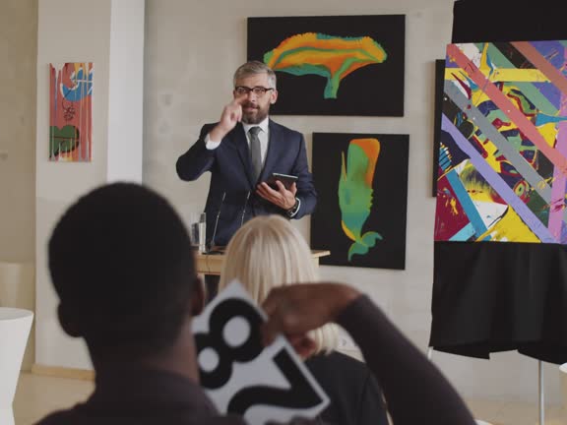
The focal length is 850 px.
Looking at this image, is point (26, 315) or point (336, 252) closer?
point (26, 315)

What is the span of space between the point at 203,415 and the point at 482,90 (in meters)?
2.73

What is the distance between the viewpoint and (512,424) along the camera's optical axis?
4.45 m

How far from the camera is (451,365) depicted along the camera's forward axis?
5.01 m

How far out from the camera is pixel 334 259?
5207 millimetres

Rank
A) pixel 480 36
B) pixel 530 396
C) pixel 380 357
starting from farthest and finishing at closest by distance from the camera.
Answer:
pixel 530 396 → pixel 480 36 → pixel 380 357

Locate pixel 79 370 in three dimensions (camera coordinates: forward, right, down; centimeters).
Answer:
(549, -130, 100)

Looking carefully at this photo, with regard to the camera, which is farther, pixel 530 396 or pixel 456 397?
pixel 530 396

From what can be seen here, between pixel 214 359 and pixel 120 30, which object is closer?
pixel 214 359

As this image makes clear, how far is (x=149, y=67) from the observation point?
18.4ft

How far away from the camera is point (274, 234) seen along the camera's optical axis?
1486mm

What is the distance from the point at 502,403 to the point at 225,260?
12.2 feet

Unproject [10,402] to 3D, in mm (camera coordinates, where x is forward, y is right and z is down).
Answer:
(3708, -1169, 816)

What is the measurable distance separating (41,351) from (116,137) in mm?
1490

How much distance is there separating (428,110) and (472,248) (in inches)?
73.6

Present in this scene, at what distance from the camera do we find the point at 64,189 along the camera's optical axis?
5493 millimetres

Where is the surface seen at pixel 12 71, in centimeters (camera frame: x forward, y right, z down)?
(586, -183, -96)

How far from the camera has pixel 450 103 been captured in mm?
3374

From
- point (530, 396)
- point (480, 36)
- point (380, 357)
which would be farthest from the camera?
point (530, 396)

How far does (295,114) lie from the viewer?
5.27 metres

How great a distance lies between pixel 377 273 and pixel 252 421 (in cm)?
413

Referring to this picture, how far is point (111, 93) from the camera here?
5355 millimetres

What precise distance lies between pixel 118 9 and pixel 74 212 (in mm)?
4748
